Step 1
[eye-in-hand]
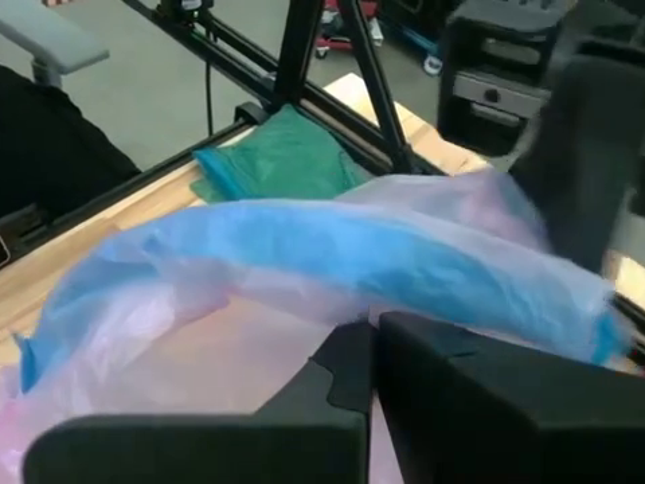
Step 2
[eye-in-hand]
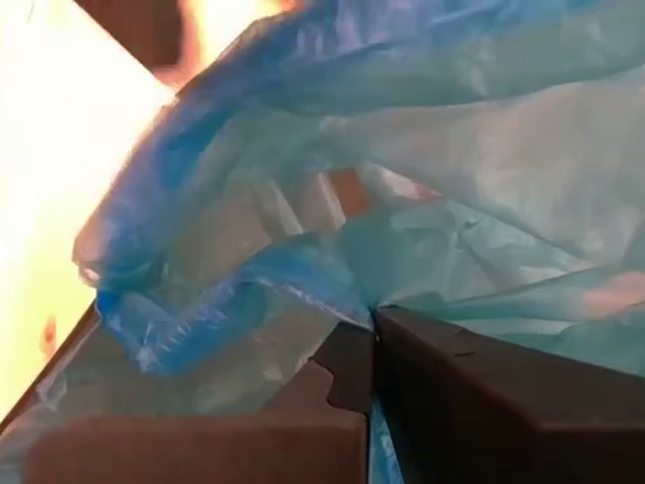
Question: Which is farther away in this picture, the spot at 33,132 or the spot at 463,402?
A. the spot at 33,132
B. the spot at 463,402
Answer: A

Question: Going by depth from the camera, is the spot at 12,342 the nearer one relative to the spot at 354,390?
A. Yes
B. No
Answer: B

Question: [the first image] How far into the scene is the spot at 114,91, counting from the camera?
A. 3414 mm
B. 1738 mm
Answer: B

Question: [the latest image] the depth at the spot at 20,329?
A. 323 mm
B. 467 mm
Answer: A

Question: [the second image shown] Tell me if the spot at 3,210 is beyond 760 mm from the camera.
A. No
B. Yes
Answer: A

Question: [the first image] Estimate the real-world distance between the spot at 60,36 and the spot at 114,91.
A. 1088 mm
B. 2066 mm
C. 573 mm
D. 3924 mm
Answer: A

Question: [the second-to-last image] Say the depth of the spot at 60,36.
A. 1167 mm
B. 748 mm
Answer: B

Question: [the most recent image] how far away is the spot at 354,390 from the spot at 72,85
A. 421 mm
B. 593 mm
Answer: A

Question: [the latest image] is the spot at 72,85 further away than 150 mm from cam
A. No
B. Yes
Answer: B

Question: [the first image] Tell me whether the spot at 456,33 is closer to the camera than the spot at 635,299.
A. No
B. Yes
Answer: B

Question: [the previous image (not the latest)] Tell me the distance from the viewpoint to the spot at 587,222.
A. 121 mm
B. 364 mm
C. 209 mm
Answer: A

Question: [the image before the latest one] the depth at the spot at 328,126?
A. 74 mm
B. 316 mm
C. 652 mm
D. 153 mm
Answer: C

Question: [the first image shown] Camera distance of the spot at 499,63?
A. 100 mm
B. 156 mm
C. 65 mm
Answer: B

